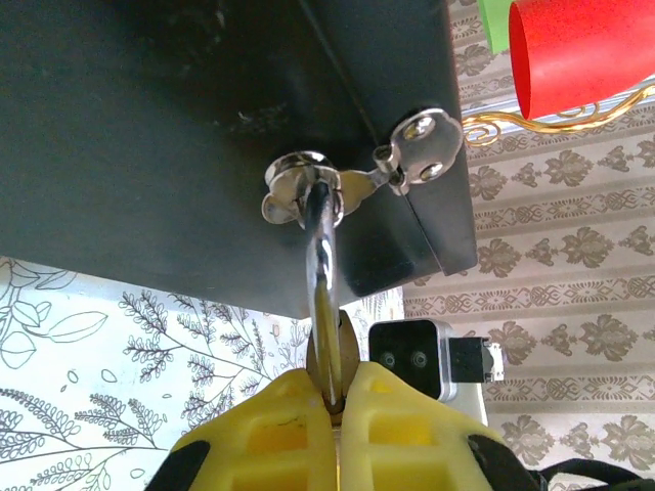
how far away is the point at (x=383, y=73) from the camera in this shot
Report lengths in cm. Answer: Close to 6.1 cm.
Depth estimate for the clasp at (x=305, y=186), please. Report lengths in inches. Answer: 3.0 in from the camera.
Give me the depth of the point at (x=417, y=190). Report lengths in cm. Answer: About 9.9 cm.
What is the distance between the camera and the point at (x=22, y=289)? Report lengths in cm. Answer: It's roughly 11.2 cm from the lens.
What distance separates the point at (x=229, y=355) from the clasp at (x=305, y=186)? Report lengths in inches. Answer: About 5.7 in, straight-line.
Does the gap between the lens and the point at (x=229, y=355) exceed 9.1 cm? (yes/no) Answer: yes
